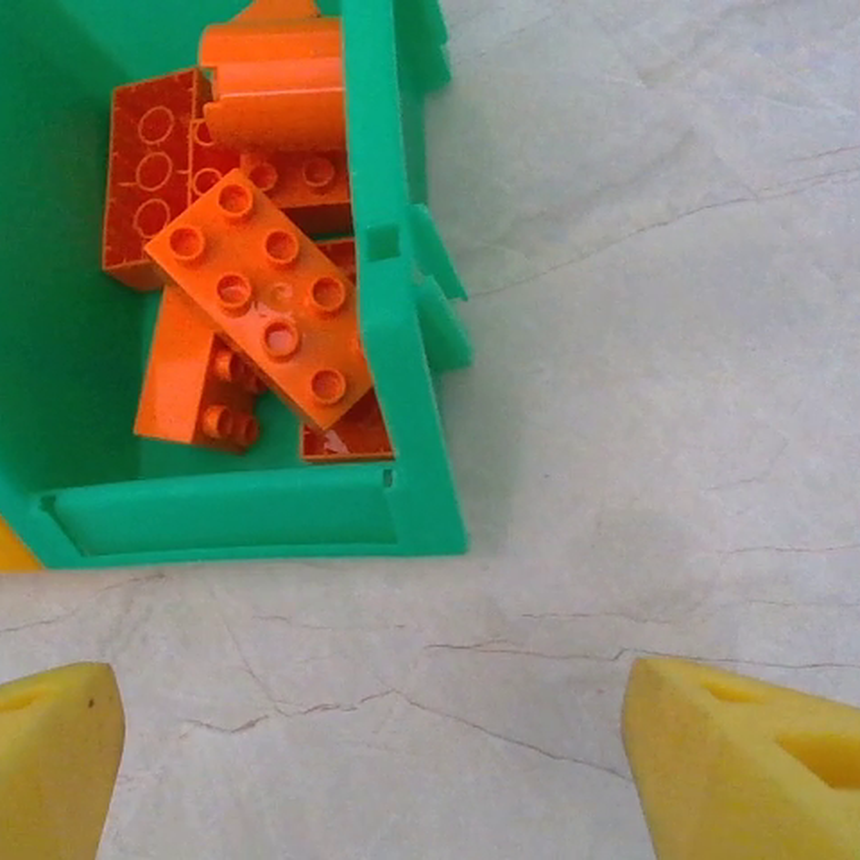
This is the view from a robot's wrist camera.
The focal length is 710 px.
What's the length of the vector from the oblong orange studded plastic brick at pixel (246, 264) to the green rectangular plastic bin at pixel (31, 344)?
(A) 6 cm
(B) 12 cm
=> (A)
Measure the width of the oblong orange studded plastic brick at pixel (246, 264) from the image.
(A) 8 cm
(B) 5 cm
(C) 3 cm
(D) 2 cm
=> (C)
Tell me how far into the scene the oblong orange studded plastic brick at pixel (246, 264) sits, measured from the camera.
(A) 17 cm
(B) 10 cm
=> (A)
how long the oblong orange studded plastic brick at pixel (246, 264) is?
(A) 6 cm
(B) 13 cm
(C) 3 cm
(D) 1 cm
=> (A)
